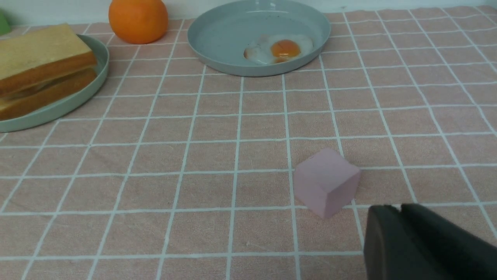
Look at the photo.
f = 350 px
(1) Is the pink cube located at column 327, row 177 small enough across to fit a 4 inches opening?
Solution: Yes.
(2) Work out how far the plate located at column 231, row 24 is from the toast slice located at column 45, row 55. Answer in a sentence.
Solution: The actual distance between the plate located at column 231, row 24 and the toast slice located at column 45, row 55 is close to 10.0 inches.
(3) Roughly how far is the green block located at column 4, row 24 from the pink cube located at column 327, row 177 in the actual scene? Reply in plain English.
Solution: Straight-line distance, the green block located at column 4, row 24 to the pink cube located at column 327, row 177: 21.4 inches.
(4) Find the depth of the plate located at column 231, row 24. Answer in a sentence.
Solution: The plate located at column 231, row 24 is at a depth of 20.4 inches.
